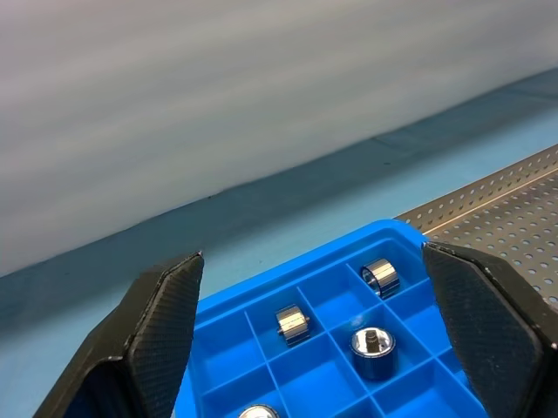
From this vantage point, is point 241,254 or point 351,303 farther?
point 241,254

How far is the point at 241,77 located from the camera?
1.628ft

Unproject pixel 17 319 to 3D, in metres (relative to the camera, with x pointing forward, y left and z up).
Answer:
(0.421, 0.323, -0.132)

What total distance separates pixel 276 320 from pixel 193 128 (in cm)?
31.5

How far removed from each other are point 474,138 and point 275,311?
47.2cm

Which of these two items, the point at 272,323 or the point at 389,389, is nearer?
the point at 389,389

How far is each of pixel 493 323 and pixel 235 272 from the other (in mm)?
359

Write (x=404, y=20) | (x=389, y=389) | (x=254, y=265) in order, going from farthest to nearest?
(x=404, y=20) → (x=254, y=265) → (x=389, y=389)

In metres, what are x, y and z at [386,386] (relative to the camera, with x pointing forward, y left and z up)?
(0.229, -0.071, -0.116)

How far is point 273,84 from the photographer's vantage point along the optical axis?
519 millimetres

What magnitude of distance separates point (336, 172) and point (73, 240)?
41.2 centimetres

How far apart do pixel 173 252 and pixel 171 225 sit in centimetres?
6.4

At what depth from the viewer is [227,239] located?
466 millimetres

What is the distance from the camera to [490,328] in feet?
0.23

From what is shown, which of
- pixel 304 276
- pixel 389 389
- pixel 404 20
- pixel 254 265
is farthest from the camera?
pixel 404 20

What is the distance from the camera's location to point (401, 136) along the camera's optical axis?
0.63m

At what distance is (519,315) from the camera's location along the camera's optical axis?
65mm

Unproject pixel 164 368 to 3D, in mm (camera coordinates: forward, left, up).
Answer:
(73, 25, -33)

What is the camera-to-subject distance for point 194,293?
96 millimetres

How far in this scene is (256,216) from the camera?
0.50m

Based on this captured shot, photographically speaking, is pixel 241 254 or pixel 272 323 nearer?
pixel 272 323

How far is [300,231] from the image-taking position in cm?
45.3

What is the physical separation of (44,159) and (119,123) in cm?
10.5
